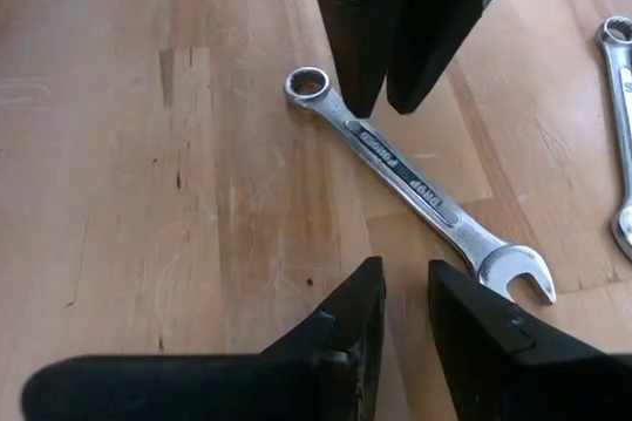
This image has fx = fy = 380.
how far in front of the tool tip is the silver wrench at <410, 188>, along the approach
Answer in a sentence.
Projected onto the approach axis, the distance from the fingertips to the silver wrench at <410, 188> comes to 0.5 in.

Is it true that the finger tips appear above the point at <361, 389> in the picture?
Yes.

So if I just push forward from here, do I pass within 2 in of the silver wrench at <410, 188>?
Yes.

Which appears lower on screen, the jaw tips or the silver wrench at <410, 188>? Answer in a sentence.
The jaw tips are lower in the image.

